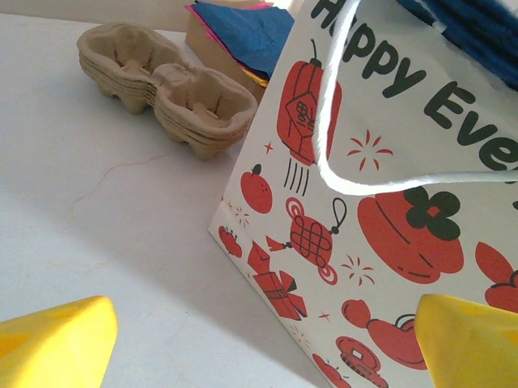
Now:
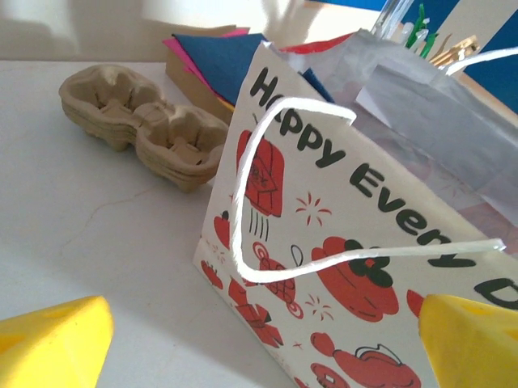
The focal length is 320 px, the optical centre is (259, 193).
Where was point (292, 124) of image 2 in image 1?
[361, 45]
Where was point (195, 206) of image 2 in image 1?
[213, 174]
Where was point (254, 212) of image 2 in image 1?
[293, 163]
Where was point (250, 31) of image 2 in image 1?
[274, 5]
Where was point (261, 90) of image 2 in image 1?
[324, 10]
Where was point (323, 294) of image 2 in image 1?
[366, 254]
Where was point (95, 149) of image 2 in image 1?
[111, 109]
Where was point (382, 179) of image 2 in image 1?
[471, 101]
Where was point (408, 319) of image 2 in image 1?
[474, 278]
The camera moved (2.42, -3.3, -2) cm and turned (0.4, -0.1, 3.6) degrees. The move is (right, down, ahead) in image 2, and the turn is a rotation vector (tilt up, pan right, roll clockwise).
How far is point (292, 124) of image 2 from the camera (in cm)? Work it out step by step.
Same point in image 1: (361, 45)
Lens distortion: small
Corrected for the turn = (361, 45) rotated by (-0.4, 0.1, -3.6) degrees = (352, 42)
Parallax in y = 42 - 124 = -82 px
Pixels from centre = 42 - 193 = -151 px
Depth = (focal length * move down - pixels from centre * move ahead) / parallax = (320 * (-3.3) - (-151) * (-2)) / (-82) = (-1056 - 302) / (-82) = -1358 / (-82) = 16.6 cm
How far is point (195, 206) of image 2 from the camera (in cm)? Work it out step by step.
Same point in image 1: (213, 174)
Lens distortion: small
Corrected for the turn = (213, 174) rotated by (-0.4, 0.1, -3.6) degrees = (213, 179)
Parallax in y = 179 - 206 = -27 px
Pixels from centre = 179 - 193 = -14 px
Depth = (focal length * move down - pixels from centre * move ahead) / parallax = (320 * (-3.3) - (-14) * (-2)) / (-27) = (-1056 - 28) / (-27) = -1084 / (-27) = 40.1 cm
